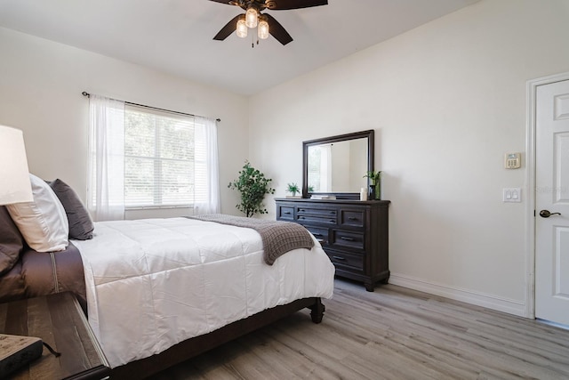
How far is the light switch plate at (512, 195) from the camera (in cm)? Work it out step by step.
Endpoints: (503, 195), (521, 195)
Real size ≈ 16.9 cm
Apparent size = 521 - 503 = 18 px
Focal length ≈ 270 px
Depth = focal length * real size / apparent size = 270 * 16.9 / 18 = 253.5 cm
